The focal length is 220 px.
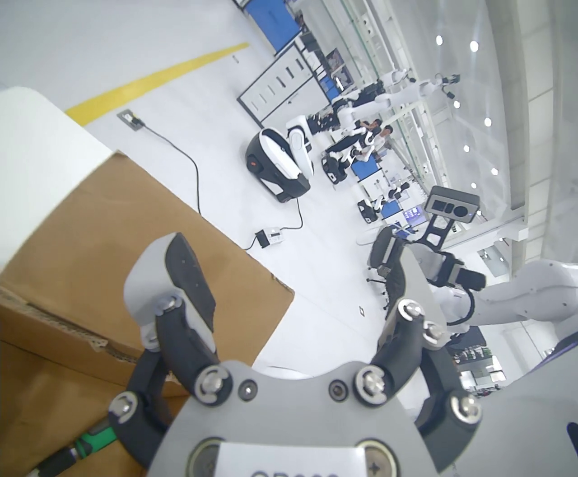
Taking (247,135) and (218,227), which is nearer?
(218,227)

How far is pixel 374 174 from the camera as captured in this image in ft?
18.543

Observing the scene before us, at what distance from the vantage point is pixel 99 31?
49.62 inches

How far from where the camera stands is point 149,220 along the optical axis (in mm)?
153

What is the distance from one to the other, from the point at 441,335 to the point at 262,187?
6.951 ft

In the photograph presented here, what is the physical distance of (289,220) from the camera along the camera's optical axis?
2.272m

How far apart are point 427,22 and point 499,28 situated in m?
1.599

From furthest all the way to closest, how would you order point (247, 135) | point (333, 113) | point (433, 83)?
point (247, 135), point (333, 113), point (433, 83)

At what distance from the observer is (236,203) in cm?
168.7

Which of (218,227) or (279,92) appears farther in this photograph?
(279,92)

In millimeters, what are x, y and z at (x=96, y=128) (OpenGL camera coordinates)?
(-1026, 567, -1045)

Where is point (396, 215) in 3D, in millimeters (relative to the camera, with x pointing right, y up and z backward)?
(2767, 628, -5899)

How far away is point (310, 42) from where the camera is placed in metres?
3.809

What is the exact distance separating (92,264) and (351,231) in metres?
4.013

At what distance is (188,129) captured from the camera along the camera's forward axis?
1.598m

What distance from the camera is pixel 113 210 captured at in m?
0.141

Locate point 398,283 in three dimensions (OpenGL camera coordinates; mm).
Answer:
(48, -22, -101)

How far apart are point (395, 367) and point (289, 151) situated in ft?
7.022

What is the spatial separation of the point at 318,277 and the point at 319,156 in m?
2.786

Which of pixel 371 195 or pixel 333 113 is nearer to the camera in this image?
pixel 333 113

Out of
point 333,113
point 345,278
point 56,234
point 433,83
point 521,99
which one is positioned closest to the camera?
point 56,234

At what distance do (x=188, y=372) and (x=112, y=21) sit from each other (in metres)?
2.443

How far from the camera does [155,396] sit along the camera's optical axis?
0.229ft
